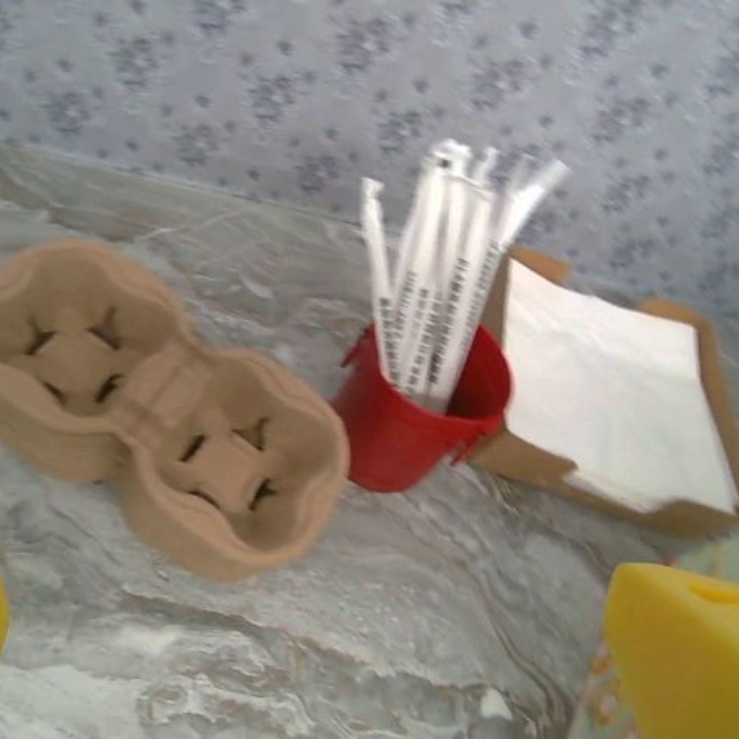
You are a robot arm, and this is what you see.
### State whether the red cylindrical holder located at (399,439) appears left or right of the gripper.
right

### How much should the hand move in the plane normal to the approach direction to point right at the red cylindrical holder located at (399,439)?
6.3 centimeters to the right; 13.7 centimeters down

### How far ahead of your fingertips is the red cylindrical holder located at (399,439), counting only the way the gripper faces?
26.5 centimeters

